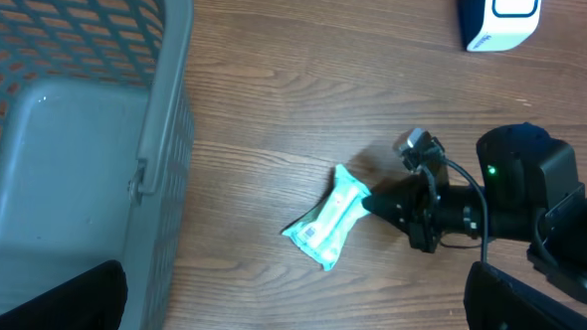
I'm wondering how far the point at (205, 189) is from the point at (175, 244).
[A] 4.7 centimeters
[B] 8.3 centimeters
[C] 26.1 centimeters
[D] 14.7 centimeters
B
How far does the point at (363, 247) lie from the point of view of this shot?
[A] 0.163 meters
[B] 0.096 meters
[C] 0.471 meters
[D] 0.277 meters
C
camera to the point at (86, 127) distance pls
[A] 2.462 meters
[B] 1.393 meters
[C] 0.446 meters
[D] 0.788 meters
C
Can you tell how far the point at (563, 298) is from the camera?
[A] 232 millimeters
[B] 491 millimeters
B
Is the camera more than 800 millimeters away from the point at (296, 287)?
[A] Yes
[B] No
B
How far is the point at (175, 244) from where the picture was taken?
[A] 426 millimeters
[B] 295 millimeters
A
